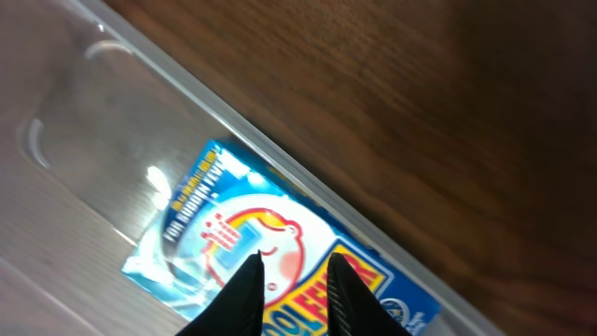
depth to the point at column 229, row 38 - 19.8 cm
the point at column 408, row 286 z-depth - 18.4 cm
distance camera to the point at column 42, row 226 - 21.0 cm
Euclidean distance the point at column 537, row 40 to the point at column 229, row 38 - 20.6 cm
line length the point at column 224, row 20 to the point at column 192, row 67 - 3.7 cm
